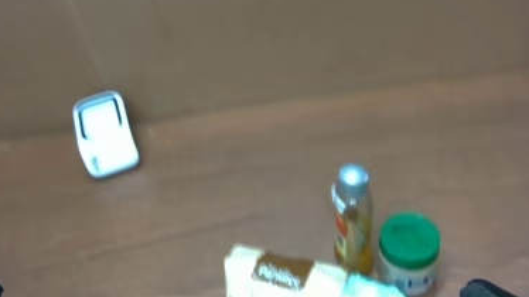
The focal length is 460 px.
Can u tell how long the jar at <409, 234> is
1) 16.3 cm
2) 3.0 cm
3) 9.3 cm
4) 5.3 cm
3
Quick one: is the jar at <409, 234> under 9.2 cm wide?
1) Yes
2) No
1
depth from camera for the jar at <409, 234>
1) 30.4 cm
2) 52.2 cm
2
